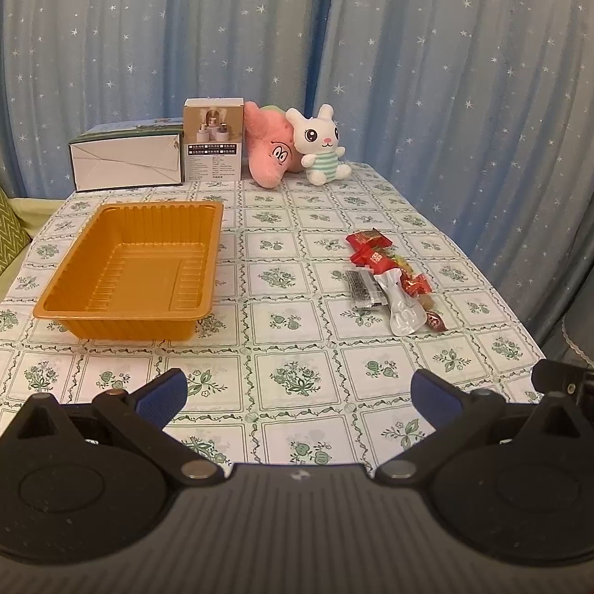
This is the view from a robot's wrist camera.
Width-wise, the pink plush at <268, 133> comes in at 110 mm.
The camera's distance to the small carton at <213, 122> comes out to 673 mm.
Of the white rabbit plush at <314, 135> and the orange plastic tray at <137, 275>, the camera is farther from the white rabbit plush.
